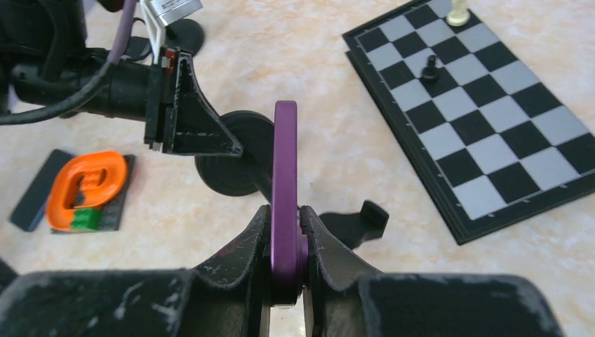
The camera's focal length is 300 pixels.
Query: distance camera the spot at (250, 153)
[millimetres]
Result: 358 millimetres
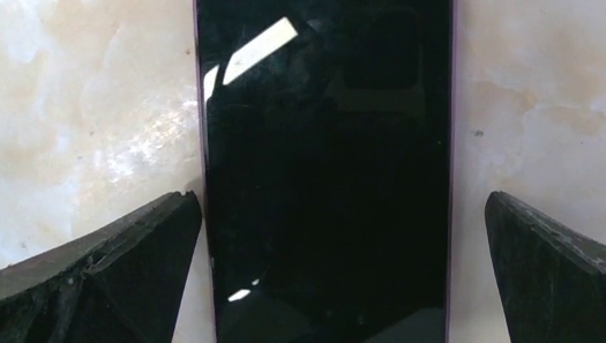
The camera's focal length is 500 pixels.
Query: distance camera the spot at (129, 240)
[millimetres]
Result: 110 millimetres
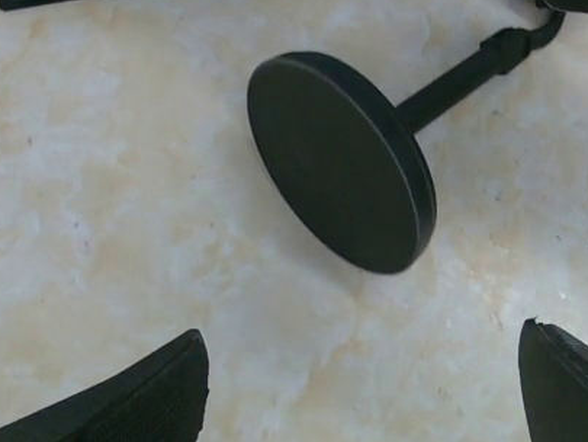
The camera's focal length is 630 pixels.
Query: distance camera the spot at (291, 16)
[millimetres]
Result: 380 millimetres
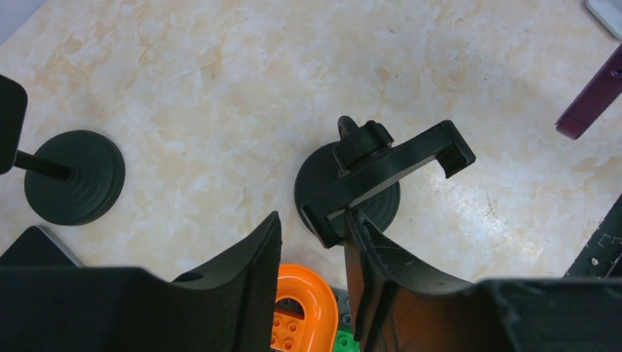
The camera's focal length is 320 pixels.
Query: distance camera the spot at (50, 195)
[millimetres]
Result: 350 millimetres
